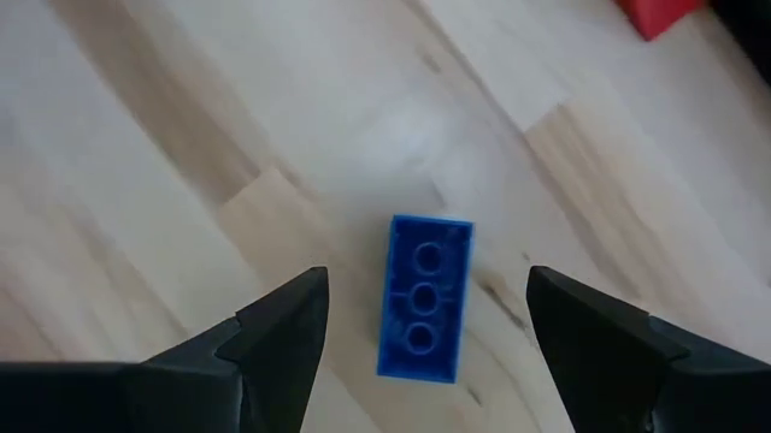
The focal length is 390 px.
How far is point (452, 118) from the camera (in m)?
0.168
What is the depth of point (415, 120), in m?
0.169
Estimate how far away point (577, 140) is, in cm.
16.7
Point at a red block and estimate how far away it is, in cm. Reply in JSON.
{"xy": [652, 17], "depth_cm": 15.9}
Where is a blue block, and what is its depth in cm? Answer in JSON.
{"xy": [427, 276], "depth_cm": 14.7}
